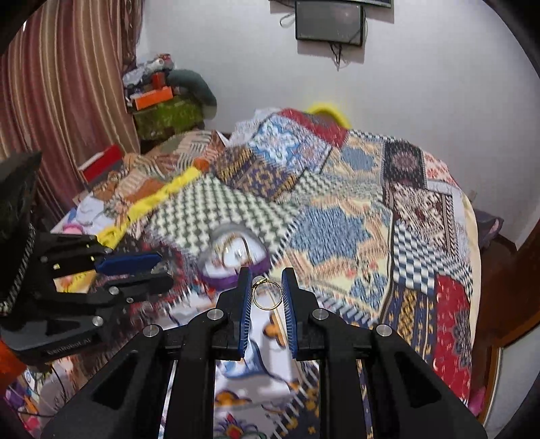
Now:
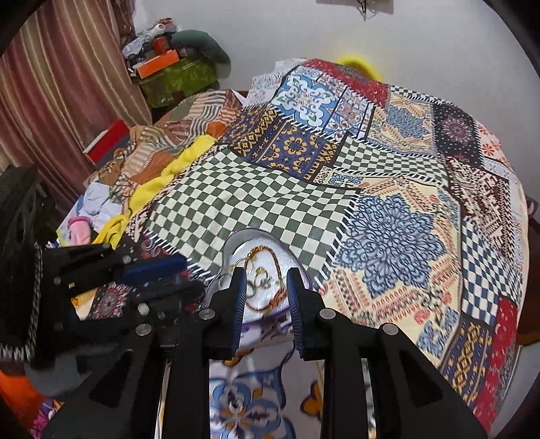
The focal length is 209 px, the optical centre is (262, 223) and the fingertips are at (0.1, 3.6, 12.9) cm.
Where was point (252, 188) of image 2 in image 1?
[230, 203]
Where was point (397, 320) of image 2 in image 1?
[332, 278]
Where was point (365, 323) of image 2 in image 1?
[307, 280]
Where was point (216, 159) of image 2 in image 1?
[204, 183]
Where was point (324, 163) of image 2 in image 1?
[285, 190]
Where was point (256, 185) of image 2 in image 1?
[233, 202]
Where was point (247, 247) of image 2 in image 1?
[226, 235]
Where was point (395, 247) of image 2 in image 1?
[331, 236]
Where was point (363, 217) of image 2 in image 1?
[308, 220]
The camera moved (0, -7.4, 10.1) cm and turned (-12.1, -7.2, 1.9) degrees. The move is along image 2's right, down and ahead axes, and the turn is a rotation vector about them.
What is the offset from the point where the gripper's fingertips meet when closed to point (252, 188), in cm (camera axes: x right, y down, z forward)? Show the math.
In image 1: (230, 203)
Lens distortion: small
Corrected for the turn = (230, 203) rotated by (12.1, 7.2, -1.9) degrees = (254, 158)
Disparity in y = 158 - 188 = -30 px
Pixels from centre = 158 - 223 = -65 px
Depth = (focal length * move down - pixels from centre * move ahead) / disparity = (209 * (-7.4) - (-65) * 10.1) / (-30) = (-1546.6 - (-656.5)) / (-30) = -890.1 / (-30) = 29.7 cm
Right of the camera = (x - centre x) * depth / focal length = (252 - 262) * 29.7 / 209 = -1.4 cm
Down from the camera = (y - centre y) * depth / focal length = (188 - 223) * 29.7 / 209 = -5.0 cm
Offset = (right, down, depth) - fingertips = (-1.4, -5.0, 29.7) - (0.1, 3.6, 12.9) = (-1.5, -8.6, 16.8) cm
Would the fingertips close on that exact spot? no
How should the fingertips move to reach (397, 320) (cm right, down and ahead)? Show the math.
In image 1: (332, 278)
Lens distortion: too large to triangulate
Depth ≈ 14.4 cm
Right of the camera ≈ 12.0 cm
Down from the camera ≈ 8.7 cm
Offset = (right, down, depth) - fingertips = (12.0, 8.7, 14.4) - (0.1, 3.6, 12.9) = (11.9, 5.1, 1.5) cm
Would the fingertips close on that exact spot? no
